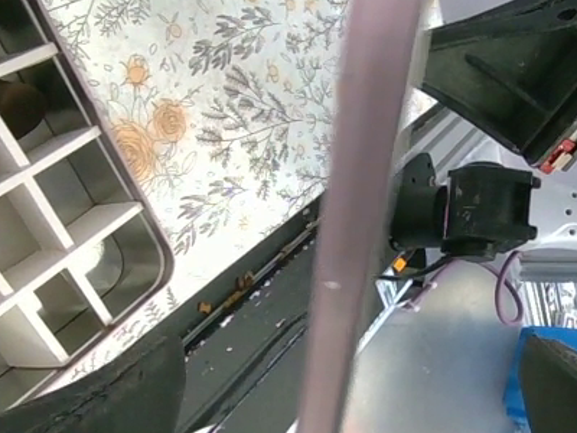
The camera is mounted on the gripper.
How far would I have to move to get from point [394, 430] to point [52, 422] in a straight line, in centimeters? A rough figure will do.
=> 60cm.
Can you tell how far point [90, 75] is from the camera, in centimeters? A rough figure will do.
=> 41cm.
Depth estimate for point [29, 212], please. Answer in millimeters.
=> 332mm.
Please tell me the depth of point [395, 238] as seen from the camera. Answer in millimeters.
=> 625mm.
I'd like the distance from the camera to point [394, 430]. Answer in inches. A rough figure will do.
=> 25in.
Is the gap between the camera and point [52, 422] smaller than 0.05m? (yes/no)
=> No.
